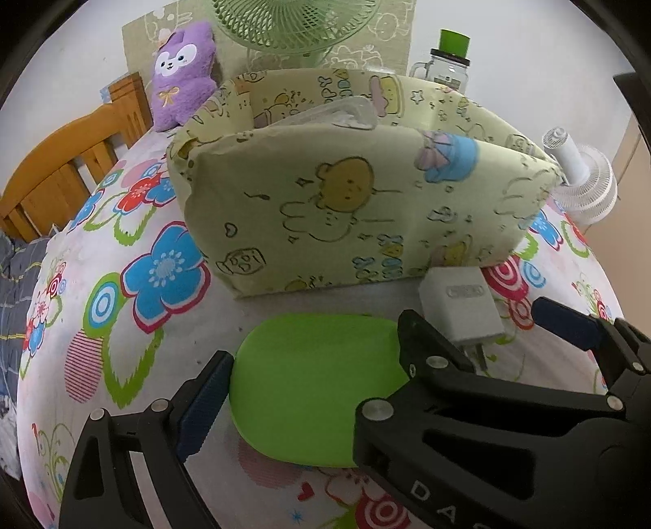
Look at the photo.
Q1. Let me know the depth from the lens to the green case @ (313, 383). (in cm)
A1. Its depth is about 9.9 cm.

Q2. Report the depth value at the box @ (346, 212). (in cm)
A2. I'd say 9.2 cm.

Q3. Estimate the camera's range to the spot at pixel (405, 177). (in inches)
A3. I'd estimate 3.1 in.

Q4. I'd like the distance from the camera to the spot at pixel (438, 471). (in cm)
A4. Roughly 3.9 cm from the viewpoint.

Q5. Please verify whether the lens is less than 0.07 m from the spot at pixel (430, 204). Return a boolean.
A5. false

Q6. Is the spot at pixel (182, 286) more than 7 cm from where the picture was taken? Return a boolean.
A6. true

